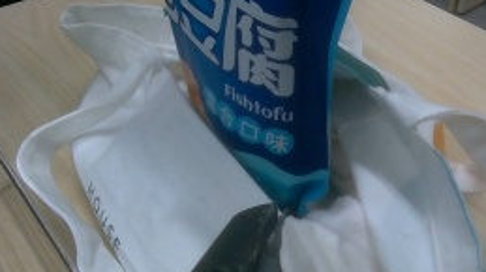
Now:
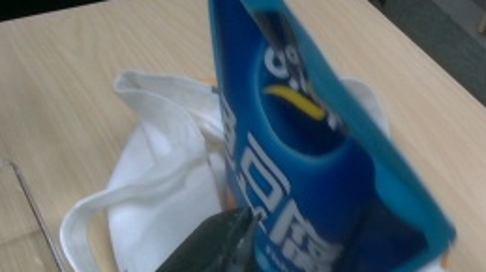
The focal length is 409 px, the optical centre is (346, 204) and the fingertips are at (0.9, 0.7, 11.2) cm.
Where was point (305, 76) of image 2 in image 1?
out of view
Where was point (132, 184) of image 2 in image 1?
[91, 109]
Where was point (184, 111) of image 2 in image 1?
[140, 39]
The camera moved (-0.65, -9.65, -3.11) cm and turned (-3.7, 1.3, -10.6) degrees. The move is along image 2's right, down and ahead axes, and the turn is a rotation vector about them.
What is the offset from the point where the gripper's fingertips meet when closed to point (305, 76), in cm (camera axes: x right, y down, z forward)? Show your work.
In image 1: out of view, so can't triangulate
Estimated depth ≈ 14.3 cm
Right of the camera = (x - centre x) · depth / focal length = (305 - 346) · 14.3 / 409 = -1.4 cm
Down from the camera = (y - centre y) · depth / focal length = (76 - 204) · 14.3 / 409 = -4.5 cm
From the fingertips = (right, down, depth) - fingertips = (-1.4, -4.5, 14.3) - (0.9, 0.7, 11.2) = (-2.3, -5.2, 3.1) cm
Would the fingertips close on that exact spot? no
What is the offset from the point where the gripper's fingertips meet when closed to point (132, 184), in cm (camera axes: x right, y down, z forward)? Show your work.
In image 1: (91, 109)
Lens distortion: small
Corrected for the turn = (91, 109) rotated by (3.7, -1.3, 10.6) degrees = (98, 31)
Shift in y = 31 - 184 = -153 px
Pixels from centre = 31 - 204 = -173 px
Depth = (focal length · move down - pixels from centre · move ahead) / shift = (409 · (-9.65) - (-173) · (-3.11)) / (-153) = (-3946.85 - 538.03) / (-153) = -4484.88 / (-153) = 29.3 cm
Right of the camera = (x - centre x) · depth / focal length = (132 - 346) · 29.3 / 409 = -15.3 cm
Down from the camera = (y - centre y) · depth / focal length = (184 - 204) · 29.3 / 409 = -1.4 cm
From the fingertips = (right, down, depth) - fingertips = (-15.3, -1.4, 29.3) - (0.9, 0.7, 11.2) = (-16.2, -2.1, 18.1) cm
Would the fingertips close on that exact spot? no
